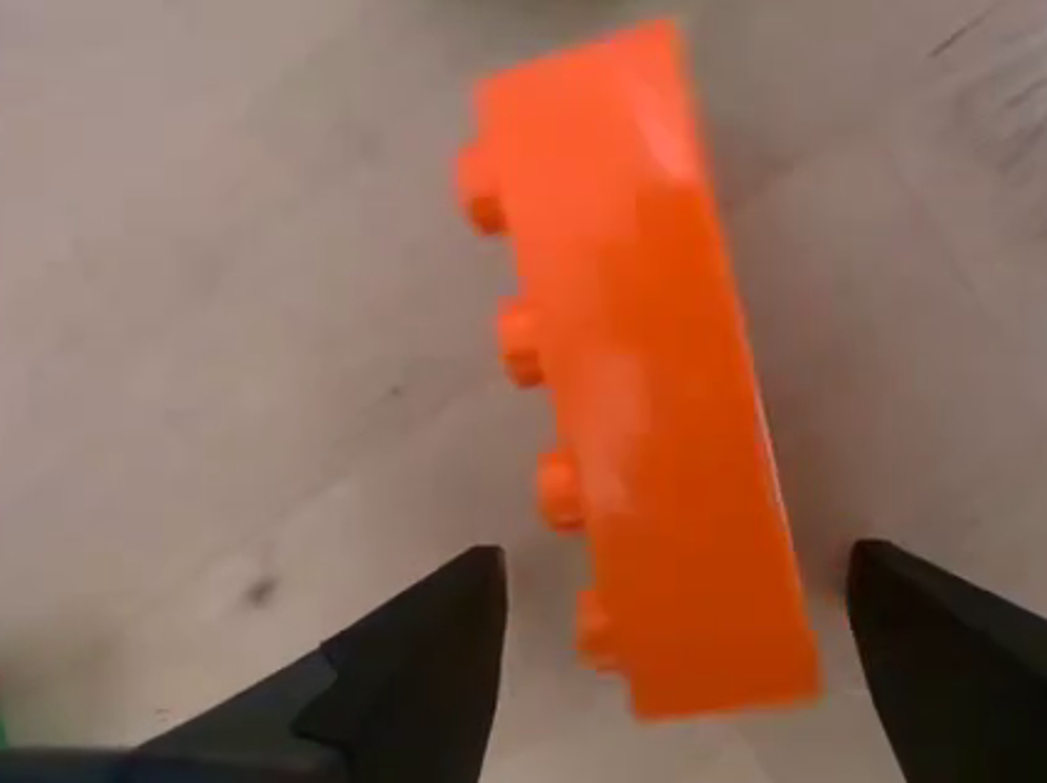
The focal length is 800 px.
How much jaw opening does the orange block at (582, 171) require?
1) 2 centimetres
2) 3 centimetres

1) 2 centimetres

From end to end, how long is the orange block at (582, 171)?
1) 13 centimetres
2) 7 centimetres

2) 7 centimetres

